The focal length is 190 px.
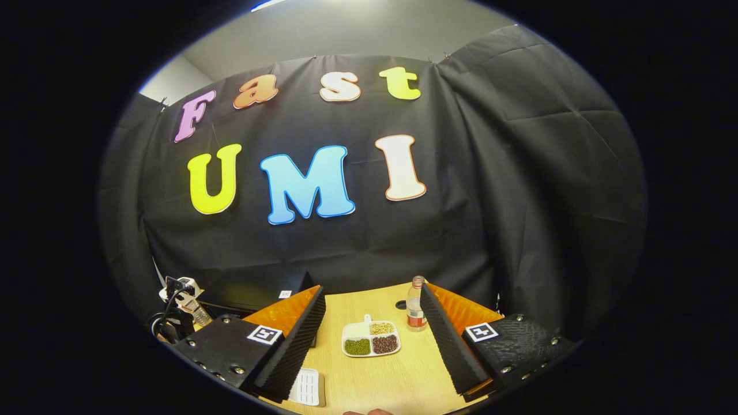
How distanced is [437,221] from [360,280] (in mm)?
397

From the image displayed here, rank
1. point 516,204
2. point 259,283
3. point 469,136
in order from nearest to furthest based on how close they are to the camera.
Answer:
point 259,283
point 516,204
point 469,136

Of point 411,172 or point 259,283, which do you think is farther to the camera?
point 411,172

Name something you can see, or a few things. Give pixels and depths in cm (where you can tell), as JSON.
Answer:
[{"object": "counter", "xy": [375, 374]}, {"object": "bottle", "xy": [414, 305], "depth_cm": 37.2}, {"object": "bean dish", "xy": [371, 340], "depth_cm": 36.5}]

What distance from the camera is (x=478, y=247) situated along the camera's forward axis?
676 mm

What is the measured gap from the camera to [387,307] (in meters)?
0.52

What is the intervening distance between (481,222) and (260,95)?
1159 mm

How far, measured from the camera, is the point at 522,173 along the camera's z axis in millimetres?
508

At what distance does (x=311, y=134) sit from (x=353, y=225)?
1.405 ft

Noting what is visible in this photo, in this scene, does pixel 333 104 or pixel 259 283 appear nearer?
pixel 259 283

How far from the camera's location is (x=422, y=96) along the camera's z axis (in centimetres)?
70.3

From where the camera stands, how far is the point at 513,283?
50.3cm

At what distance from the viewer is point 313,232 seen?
25.47 inches

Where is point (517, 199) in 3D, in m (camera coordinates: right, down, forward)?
(0.554, -0.050, 0.532)

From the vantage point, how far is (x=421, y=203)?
695 mm

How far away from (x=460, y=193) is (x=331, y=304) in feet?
2.26

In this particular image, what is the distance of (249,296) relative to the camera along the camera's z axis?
354mm

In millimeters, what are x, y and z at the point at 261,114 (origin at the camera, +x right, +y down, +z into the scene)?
(-454, -455, 566)
